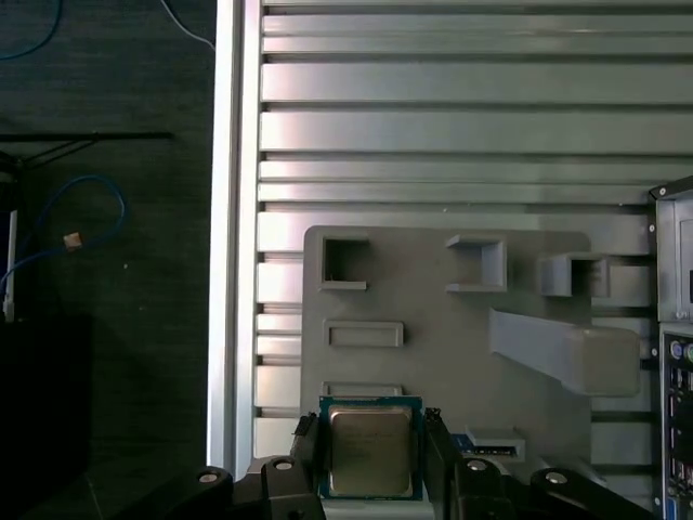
Operator: For this photo, is the slatted aluminium desk at x=454, y=119 or the cpu at x=373, y=450 closer to the camera?
1. the slatted aluminium desk 2. the cpu
Robot: 2
Operator: For this photo, is the point at x=86, y=257 or the point at x=408, y=216 closer to the camera?
1. the point at x=86, y=257 2. the point at x=408, y=216
Robot: 2
Operator: For this photo, is the point at x=160, y=216 or the point at x=675, y=452 closer to the camera?
1. the point at x=160, y=216 2. the point at x=675, y=452
Robot: 2
Operator: For this photo, is the point at x=127, y=326 or the grey fixture plate at x=434, y=313 closer to the camera?
1. the point at x=127, y=326 2. the grey fixture plate at x=434, y=313
Robot: 2
Operator: If I'm looking through this camera, how far away is the point at x=384, y=207?
1. 33.5 cm 2. 21.3 cm
Robot: 1
Operator: At what distance from the camera does the point at x=520, y=252 appear?
1. 7.8 cm 2. 32.4 cm 3. 15.8 cm 4. 3.8 cm
Robot: 2
Operator: Report the point-to-point distance between the cpu at x=373, y=450 and the slatted aluminium desk at x=454, y=119.
1. 10.7 cm 2. 6.8 cm 3. 17.0 cm 4. 27.0 cm
Robot: 4
Operator: Quick check: how far is the point at x=384, y=207 from the point at x=520, y=252?
1. 6.6 cm 2. 4.1 cm 3. 10.8 cm
Robot: 3
